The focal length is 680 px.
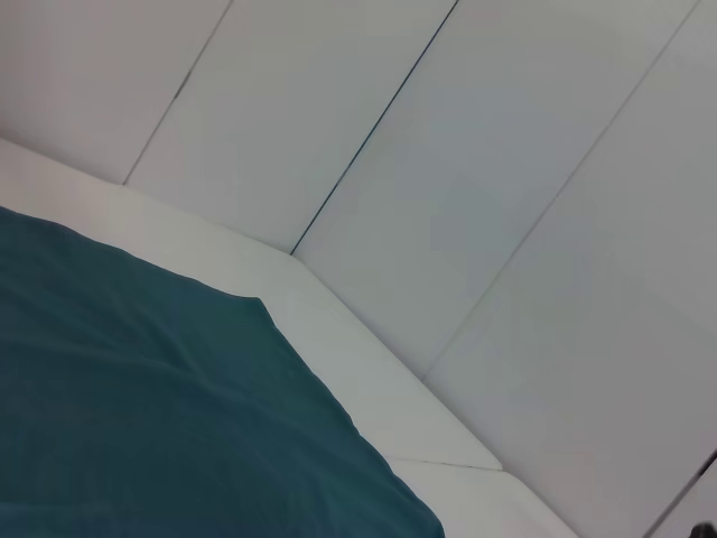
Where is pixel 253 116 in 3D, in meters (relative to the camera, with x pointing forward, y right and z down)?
(1.043, -0.149, -0.239)

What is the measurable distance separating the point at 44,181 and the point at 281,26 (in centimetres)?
40.4

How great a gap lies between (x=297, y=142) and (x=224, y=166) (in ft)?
0.46

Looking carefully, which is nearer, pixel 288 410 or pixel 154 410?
pixel 154 410

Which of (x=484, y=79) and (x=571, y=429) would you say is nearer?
(x=571, y=429)

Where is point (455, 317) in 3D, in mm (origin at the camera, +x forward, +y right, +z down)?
(1053, 160, 69)

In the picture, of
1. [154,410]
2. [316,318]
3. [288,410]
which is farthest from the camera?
[316,318]

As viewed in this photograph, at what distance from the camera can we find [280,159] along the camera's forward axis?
113.0cm

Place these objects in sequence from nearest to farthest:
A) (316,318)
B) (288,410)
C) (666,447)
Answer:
1. (288,410)
2. (666,447)
3. (316,318)

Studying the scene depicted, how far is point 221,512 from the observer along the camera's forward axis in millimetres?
458

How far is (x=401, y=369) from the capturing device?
1.05 metres

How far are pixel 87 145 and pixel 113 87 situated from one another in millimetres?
83

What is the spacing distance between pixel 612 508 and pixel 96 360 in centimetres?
64.3

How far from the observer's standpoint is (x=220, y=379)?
0.63 meters

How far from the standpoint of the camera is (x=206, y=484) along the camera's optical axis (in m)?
0.47

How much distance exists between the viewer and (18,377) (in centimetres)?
45.3

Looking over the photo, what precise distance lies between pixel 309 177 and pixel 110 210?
42.2 cm

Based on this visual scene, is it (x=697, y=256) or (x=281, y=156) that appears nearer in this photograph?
(x=697, y=256)

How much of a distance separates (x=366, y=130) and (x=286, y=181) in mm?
181

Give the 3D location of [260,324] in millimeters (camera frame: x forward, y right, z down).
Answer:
(822, -110, 62)

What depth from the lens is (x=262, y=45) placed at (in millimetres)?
985

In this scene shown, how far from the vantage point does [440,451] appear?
2.735 ft

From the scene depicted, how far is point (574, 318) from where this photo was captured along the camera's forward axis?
0.93 meters
